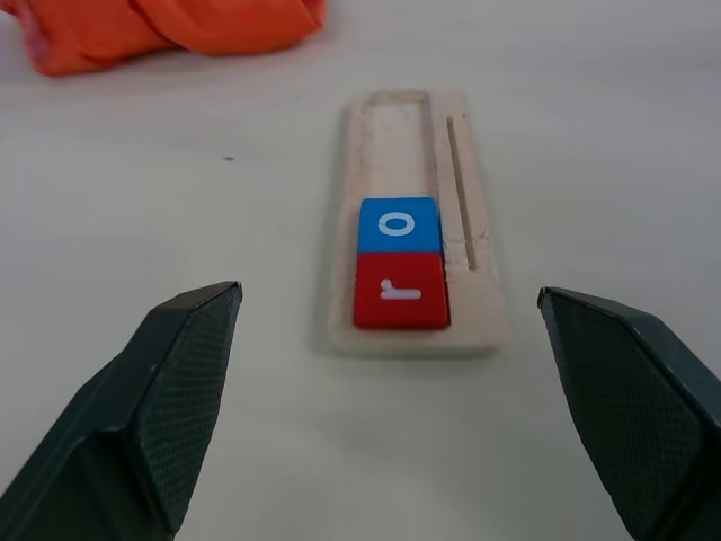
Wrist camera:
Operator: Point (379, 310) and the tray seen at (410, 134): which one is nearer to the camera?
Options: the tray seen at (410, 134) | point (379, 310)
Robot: point (379, 310)
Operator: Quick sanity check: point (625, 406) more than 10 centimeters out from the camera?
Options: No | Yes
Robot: No
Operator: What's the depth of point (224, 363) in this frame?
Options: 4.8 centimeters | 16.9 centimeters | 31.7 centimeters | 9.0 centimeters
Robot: 9.0 centimeters
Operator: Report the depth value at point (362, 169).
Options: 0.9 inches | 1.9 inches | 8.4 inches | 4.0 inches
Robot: 8.4 inches
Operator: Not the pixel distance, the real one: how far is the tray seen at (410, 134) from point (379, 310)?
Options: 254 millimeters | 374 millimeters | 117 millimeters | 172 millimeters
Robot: 117 millimeters
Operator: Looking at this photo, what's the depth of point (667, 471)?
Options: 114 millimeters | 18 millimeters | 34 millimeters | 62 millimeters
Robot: 62 millimeters
